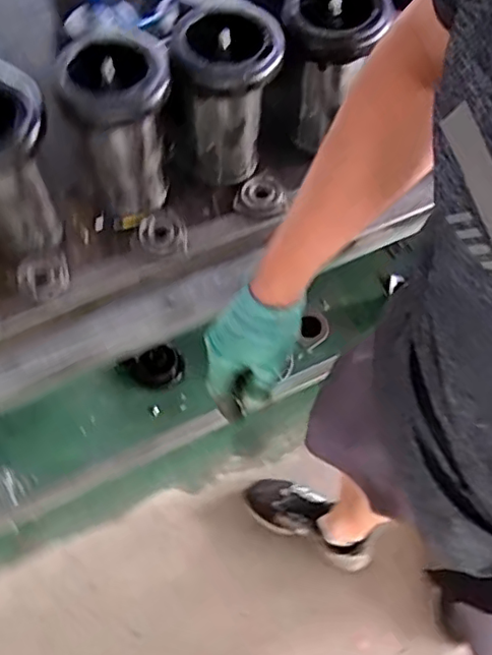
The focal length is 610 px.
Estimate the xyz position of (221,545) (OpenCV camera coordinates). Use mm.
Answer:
(-54, 469, 1320)

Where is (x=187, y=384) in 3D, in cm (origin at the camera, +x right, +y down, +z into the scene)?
(-14.2, 13.9, 148.3)

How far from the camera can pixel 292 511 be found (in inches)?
50.66

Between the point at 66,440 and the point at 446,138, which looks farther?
the point at 66,440

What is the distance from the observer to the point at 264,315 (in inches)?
21.74

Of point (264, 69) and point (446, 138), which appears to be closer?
point (446, 138)

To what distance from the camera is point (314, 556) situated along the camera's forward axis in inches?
52.34

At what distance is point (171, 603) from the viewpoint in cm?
126.1

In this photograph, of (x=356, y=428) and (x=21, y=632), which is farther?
(x=21, y=632)

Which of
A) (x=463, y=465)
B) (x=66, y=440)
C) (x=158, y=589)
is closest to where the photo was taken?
(x=463, y=465)

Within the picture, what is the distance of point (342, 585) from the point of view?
1301 mm

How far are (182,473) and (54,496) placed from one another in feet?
0.945

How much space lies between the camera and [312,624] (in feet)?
4.162

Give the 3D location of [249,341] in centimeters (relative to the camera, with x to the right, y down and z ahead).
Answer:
(0.3, 1.2, 55.4)

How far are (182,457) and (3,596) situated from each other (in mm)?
480

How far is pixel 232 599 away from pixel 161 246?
86.3 centimetres

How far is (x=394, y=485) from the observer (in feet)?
2.080

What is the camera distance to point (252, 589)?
1.291 metres

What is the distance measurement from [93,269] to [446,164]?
50.8 cm

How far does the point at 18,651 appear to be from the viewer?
1.300 metres

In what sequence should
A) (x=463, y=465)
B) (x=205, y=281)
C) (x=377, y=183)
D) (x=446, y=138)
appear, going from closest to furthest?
(x=446, y=138)
(x=463, y=465)
(x=377, y=183)
(x=205, y=281)

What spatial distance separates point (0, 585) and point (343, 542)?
2.435 feet

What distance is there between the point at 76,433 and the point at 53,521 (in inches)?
8.16
